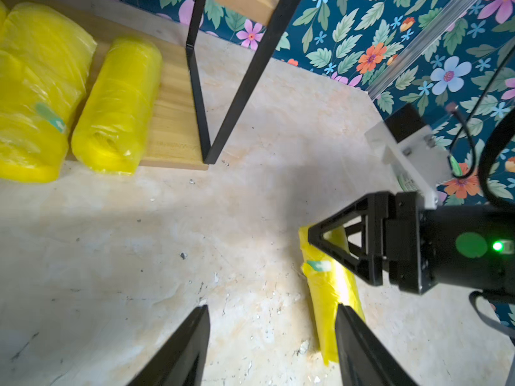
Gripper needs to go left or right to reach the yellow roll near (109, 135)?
left
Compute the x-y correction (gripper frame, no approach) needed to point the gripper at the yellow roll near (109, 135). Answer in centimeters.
left: 13.3 cm / up: 5.0 cm
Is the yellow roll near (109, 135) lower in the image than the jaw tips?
no
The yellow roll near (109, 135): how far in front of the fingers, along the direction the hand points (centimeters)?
11.1 cm
